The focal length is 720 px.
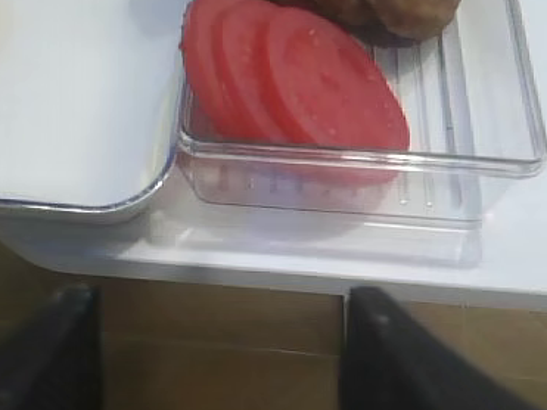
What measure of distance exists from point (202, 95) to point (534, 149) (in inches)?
4.82

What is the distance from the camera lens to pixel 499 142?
325 mm

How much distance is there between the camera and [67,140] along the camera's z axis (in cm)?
30.1

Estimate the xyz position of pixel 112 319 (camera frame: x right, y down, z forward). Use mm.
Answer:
(-240, 171, 1066)

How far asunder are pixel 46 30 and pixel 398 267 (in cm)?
19.3

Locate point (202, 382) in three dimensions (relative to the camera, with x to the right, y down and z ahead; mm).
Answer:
(-101, 254, 1029)

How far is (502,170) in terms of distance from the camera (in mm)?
259

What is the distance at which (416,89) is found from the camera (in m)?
0.335

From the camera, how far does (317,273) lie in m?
0.285

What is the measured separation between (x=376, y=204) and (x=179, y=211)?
0.081 m

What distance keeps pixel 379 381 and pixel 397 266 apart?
0.193 meters

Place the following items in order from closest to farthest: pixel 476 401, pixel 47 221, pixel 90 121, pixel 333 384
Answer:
pixel 476 401 → pixel 47 221 → pixel 90 121 → pixel 333 384

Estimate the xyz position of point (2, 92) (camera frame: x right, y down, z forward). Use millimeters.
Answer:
(-120, -50, 311)

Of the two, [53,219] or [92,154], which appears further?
[92,154]

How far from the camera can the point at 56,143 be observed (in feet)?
0.984

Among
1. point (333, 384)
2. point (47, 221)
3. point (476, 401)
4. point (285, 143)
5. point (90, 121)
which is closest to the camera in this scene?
point (476, 401)

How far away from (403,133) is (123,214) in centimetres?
12.4

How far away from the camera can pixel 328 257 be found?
11.37 inches

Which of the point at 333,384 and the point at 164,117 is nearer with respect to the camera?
the point at 164,117

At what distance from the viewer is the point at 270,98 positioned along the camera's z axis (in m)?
0.260

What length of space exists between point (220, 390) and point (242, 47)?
0.828m

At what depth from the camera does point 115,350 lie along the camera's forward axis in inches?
41.10

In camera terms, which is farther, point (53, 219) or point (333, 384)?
point (333, 384)
